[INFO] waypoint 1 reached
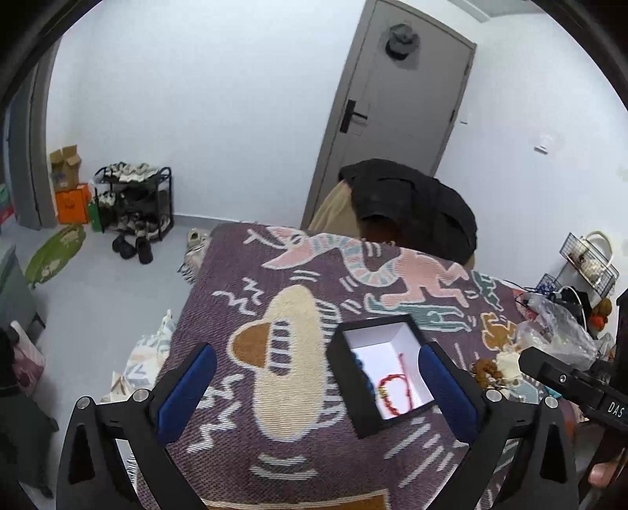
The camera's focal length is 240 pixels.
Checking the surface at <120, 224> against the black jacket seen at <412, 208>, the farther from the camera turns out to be the surface at <120, 224>.
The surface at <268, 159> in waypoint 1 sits 1.47 metres from the camera.
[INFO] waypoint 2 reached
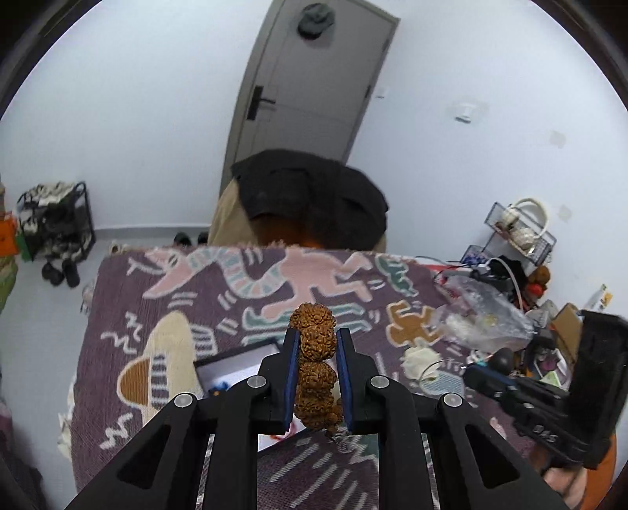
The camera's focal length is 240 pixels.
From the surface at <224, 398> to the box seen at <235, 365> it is 0.21 metres.
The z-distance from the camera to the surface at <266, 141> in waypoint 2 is 1.40 metres.
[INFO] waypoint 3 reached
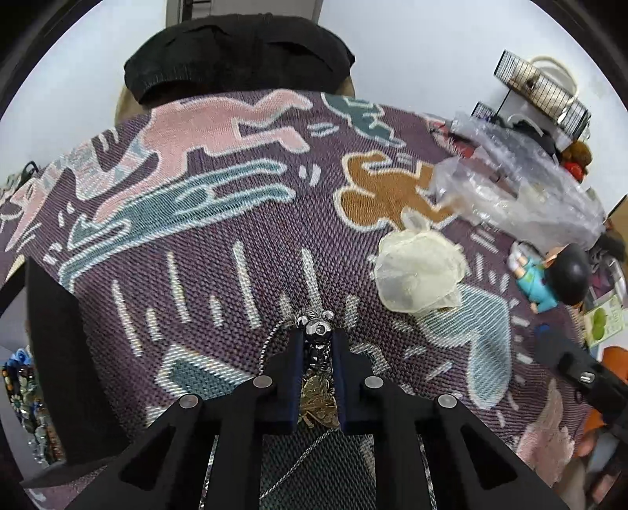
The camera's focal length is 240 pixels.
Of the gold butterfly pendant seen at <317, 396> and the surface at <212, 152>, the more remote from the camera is the surface at <212, 152>.
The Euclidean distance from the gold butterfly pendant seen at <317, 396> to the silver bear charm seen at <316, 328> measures 0.04 metres.
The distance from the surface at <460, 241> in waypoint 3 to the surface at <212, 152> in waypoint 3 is 0.27 metres.
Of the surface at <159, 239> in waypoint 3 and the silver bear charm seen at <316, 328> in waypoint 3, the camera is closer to the silver bear charm seen at <316, 328> in waypoint 3.
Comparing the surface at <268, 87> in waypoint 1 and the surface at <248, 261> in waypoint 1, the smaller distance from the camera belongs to the surface at <248, 261> in waypoint 1.
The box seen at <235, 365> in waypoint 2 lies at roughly 0.26 metres from the camera.
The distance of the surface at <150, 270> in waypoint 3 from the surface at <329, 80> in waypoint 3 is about 0.46 metres.
